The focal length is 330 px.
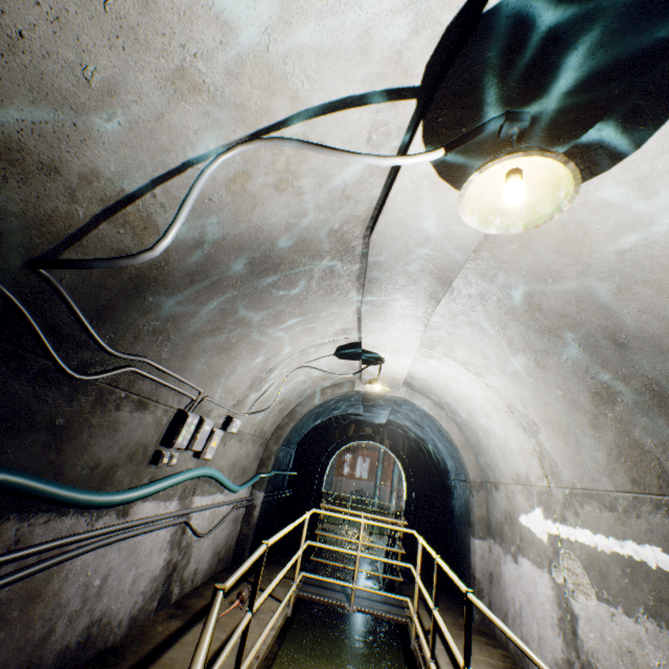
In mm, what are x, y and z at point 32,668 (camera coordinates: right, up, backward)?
(-2189, -2424, -2428)

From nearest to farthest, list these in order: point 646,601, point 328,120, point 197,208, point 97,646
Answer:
point 328,120
point 197,208
point 646,601
point 97,646

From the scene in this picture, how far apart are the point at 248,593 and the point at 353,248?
16.0 feet

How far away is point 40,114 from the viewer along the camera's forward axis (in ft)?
3.81

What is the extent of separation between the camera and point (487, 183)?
1614 mm

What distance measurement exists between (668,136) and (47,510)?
14.0 feet

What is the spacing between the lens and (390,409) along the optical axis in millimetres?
9344

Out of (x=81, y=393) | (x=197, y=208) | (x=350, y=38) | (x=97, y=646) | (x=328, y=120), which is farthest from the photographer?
(x=97, y=646)

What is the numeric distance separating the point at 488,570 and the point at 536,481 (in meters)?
2.65

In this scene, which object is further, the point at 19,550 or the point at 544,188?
the point at 19,550

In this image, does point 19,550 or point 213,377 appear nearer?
point 19,550

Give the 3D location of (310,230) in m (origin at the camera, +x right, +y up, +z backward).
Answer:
(-0.19, 0.85, -2.74)

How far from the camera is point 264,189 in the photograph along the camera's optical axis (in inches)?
84.9

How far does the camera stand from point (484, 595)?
5.76 m

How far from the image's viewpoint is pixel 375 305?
3814 millimetres

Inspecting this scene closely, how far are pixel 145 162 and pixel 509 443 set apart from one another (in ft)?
17.7

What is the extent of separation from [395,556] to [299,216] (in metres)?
13.6

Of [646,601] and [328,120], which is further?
[646,601]

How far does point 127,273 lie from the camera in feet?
6.66

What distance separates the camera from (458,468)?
791 centimetres

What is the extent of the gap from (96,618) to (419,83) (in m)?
4.82

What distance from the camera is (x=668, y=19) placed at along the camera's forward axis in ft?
4.13

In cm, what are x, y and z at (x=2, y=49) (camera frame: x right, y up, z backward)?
(-96, 82, -96)
